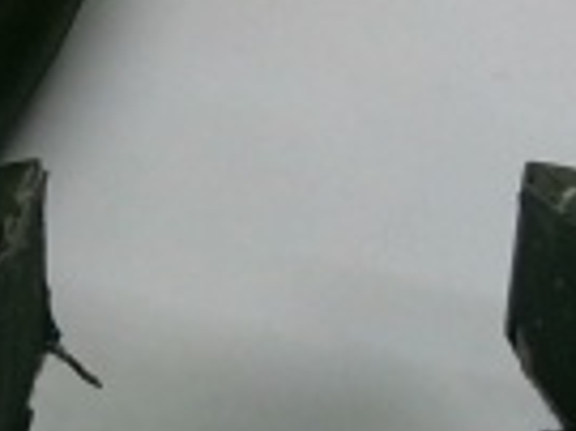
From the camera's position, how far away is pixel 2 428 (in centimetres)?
8.4

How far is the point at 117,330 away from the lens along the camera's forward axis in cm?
14.8

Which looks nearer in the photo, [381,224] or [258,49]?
[381,224]

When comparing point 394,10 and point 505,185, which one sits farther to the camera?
point 394,10

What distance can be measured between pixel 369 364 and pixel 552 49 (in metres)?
0.082

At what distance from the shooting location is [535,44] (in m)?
0.191

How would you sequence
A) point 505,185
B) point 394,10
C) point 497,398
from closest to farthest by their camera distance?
1. point 497,398
2. point 505,185
3. point 394,10

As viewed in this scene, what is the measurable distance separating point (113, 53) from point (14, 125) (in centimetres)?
2.6

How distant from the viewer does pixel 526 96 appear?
0.598 feet

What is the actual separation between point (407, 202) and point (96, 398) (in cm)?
6.4

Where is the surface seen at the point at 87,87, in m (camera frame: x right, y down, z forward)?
(-0.039, -0.025, 0.177)

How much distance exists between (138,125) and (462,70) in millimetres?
65

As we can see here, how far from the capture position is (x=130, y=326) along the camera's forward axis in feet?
0.486

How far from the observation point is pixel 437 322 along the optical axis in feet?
0.501

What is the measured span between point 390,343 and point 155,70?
7.1 cm

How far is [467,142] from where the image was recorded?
0.175 metres

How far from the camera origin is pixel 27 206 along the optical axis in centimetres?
9.4

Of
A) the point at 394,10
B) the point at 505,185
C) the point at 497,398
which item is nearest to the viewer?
the point at 497,398

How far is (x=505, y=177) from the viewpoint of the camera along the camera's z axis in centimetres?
17.0

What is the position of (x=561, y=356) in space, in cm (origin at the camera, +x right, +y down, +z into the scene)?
(2.6, 1.3, 9.1)

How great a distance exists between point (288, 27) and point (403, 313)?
2.67 inches

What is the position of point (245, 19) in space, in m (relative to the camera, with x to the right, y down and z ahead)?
(-0.009, -0.041, 0.190)

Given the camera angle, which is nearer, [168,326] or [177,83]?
[168,326]
